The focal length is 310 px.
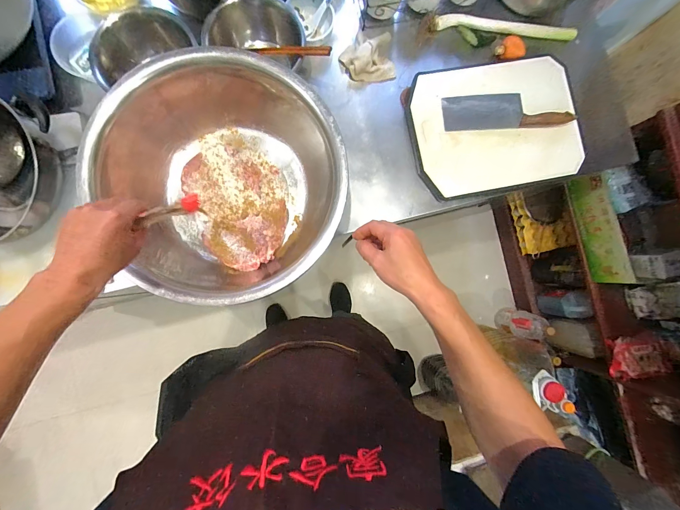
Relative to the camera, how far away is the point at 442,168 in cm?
67.8

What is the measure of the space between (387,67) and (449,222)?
2.762 feet

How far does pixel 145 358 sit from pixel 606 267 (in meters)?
1.792

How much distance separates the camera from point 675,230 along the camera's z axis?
84.8 cm

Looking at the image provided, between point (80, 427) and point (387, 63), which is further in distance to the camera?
point (80, 427)

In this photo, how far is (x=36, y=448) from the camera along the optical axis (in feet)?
4.183

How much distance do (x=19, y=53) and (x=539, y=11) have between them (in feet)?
3.643

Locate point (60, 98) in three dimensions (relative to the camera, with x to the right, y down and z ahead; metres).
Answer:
(-0.571, -0.319, 0.622)

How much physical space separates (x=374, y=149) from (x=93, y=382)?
1.509m

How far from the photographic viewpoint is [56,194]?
0.589 metres

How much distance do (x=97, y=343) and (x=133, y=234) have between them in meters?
1.200

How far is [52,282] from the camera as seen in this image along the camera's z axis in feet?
1.091

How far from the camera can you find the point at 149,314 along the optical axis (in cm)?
129.2

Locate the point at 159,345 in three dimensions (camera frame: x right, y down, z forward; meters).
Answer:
(-0.794, 0.398, 1.342)

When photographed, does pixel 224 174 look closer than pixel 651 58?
Yes

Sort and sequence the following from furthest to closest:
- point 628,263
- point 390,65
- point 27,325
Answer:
point 628,263, point 390,65, point 27,325

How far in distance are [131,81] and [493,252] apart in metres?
1.441

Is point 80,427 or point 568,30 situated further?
point 80,427

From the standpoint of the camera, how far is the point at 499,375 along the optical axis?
1.151 ft

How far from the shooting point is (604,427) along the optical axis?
1.174 meters

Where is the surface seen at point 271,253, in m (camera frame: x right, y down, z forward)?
(-0.142, -0.004, 0.629)

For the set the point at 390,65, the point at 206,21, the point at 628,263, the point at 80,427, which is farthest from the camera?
the point at 80,427

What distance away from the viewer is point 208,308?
1342mm
